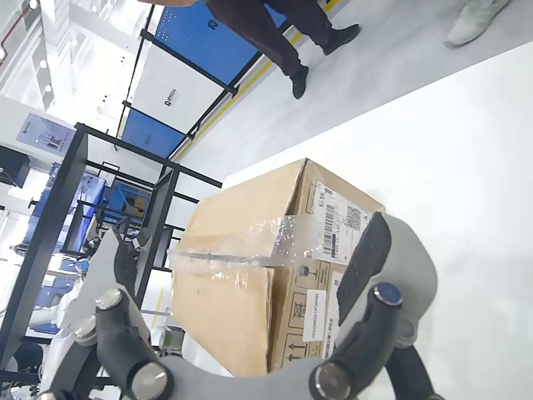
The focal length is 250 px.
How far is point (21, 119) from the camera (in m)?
3.107
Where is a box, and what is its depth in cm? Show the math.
Position in the image: (261, 257)
Edges: (226, 369), (304, 159)
Span in the image = sqrt((304 - 226)^2 + (369 - 159)^2) = 224 px
True span ≈ 23.6 cm
Depth = focal length * true span / span in the image = 250 * 23.6 / 224 = 26.3 cm
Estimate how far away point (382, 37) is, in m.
1.294
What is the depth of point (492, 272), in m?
0.228
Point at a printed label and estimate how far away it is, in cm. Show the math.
Position in the image: (315, 298)
Edges: (313, 341), (316, 290)
Span in the image = sqrt((316 - 313)^2 + (341 - 290)^2) = 51 px
True span ≈ 4.5 cm
Depth = focal length * true span / span in the image = 250 * 4.5 / 51 = 22.1 cm
